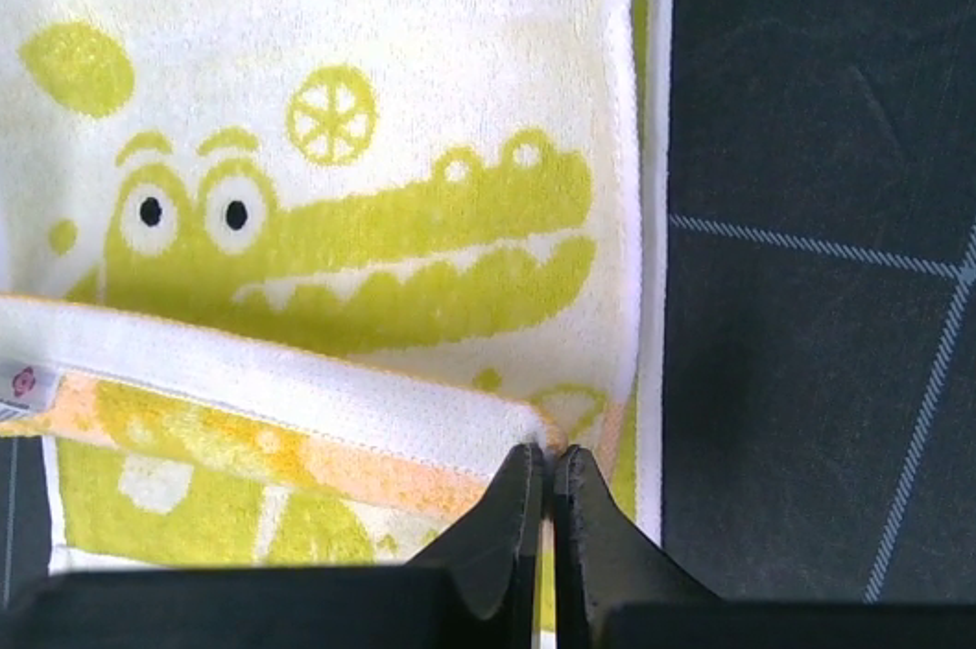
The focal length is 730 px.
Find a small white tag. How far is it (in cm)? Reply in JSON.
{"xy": [17, 388], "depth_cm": 21.4}
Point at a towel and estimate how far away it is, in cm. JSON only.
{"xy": [358, 153], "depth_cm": 21.2}
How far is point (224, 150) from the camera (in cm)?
22.9
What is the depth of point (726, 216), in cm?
18.6
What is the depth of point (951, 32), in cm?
16.5
